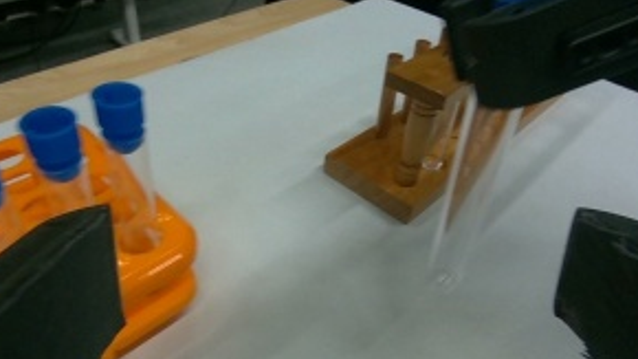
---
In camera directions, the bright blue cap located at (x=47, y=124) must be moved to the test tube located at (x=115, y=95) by 17 millimetres to the right, 11 millimetres up and 10 millimetres forward.
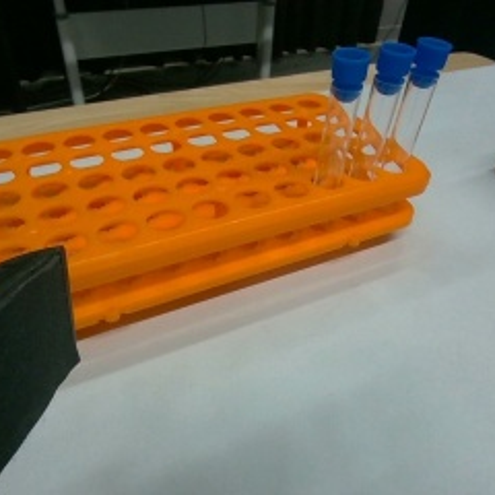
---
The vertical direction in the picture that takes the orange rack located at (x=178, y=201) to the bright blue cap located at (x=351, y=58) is up.
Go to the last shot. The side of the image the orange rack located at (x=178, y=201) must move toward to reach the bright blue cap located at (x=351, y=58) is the right.
